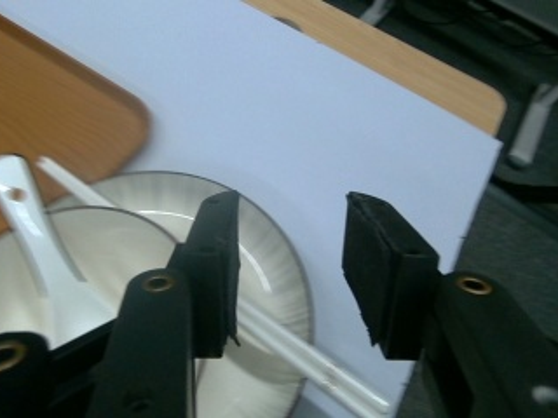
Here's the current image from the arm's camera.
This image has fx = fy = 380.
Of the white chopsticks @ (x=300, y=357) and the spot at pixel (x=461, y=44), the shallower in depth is the white chopsticks @ (x=300, y=357).
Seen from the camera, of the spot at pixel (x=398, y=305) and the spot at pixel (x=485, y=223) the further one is the spot at pixel (x=485, y=223).
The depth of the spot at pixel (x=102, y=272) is 20.7 cm.
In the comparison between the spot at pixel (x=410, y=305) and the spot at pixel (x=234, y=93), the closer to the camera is the spot at pixel (x=410, y=305).
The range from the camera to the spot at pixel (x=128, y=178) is 23.7 cm.
